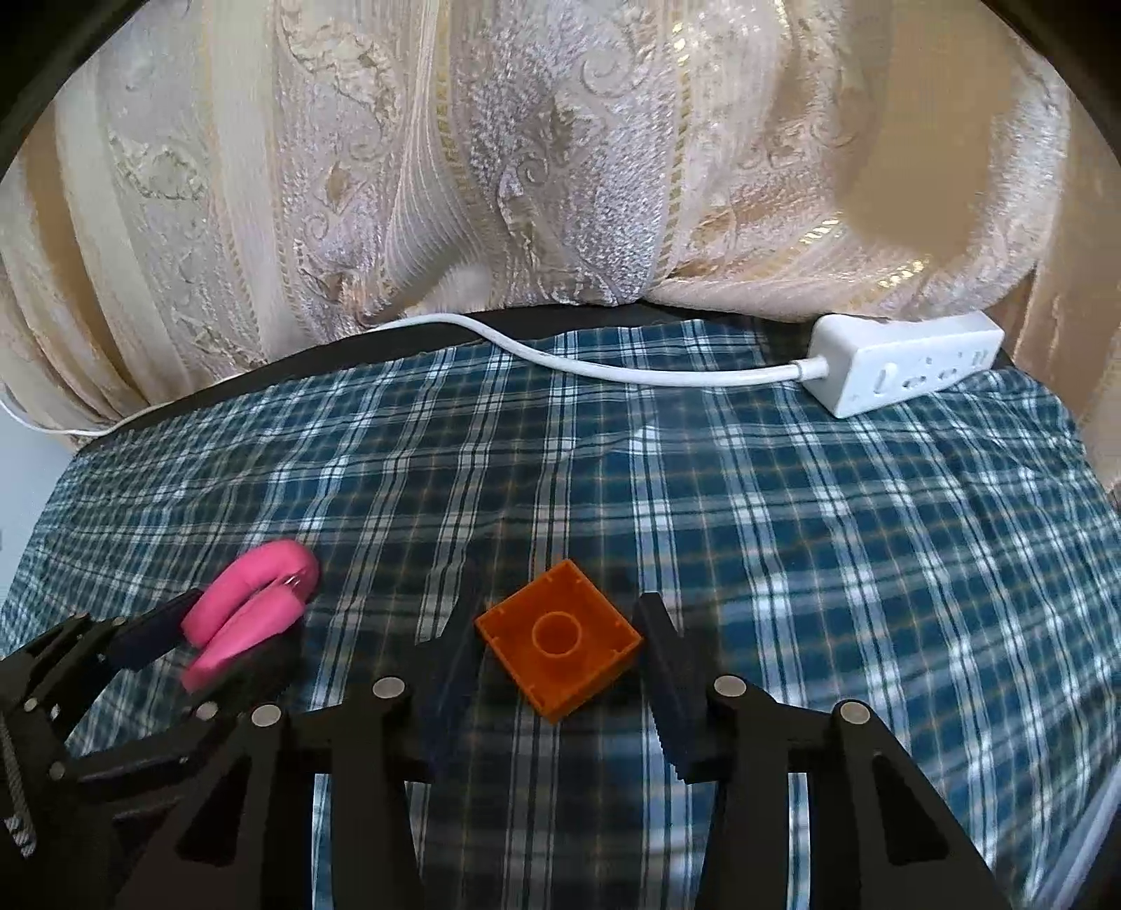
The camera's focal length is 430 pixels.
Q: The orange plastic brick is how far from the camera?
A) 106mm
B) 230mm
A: A
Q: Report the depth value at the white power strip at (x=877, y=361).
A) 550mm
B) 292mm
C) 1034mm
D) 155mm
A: D
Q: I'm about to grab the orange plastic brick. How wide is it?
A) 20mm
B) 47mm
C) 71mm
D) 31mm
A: D
